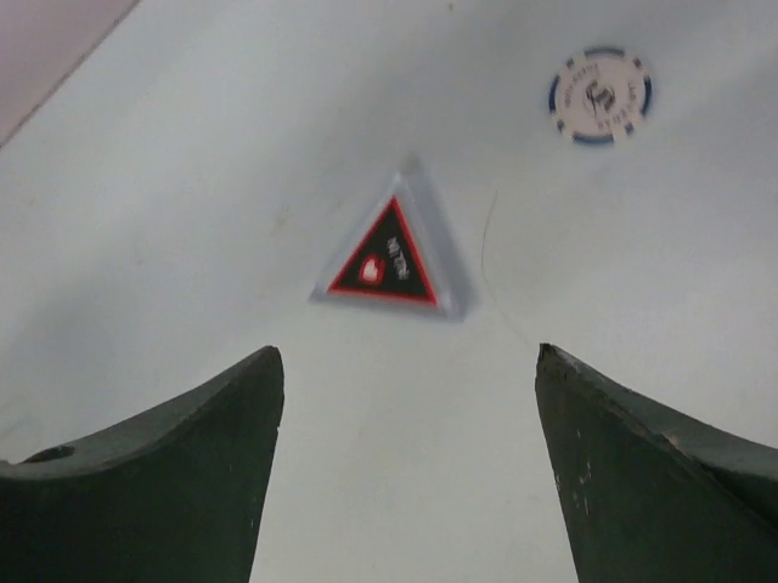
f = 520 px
What's the blue-and-white poker chip's width (centimetres)? Tell me briefly.
Answer:
3.9 centimeters wide.
How far away does the blue-and-white poker chip sit from the point where this was shot (centimetres)? Answer in a sentence.
Answer:
The blue-and-white poker chip sits about 21.3 centimeters away.
